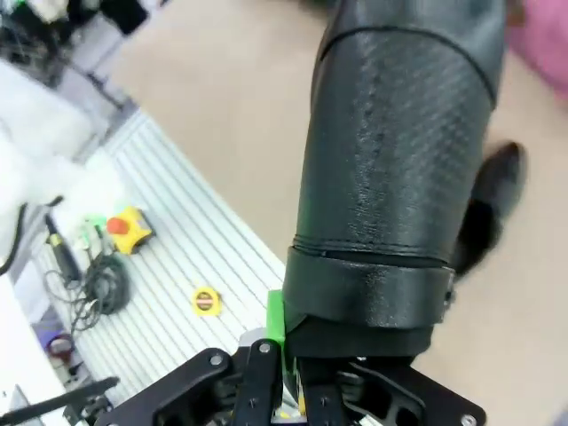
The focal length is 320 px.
Query: From this vantage point, how far off is the spot at pixel (159, 46)? Use a full sentence.
Result: The depth of the spot at pixel (159, 46) is 24.2 in.
Query: Of the two, the spot at pixel (335, 130) and the spot at pixel (522, 33), which one is farther back? Use a full sentence.
Result: Looking at the spot at pixel (335, 130) and the spot at pixel (522, 33), the one further back is the spot at pixel (522, 33).
Query: Would you say the spot at pixel (79, 69) or the spot at pixel (536, 69) is farther from the camera? Use a full sentence.
Result: Of the spot at pixel (79, 69) and the spot at pixel (536, 69), the one sitting further away is the spot at pixel (79, 69).
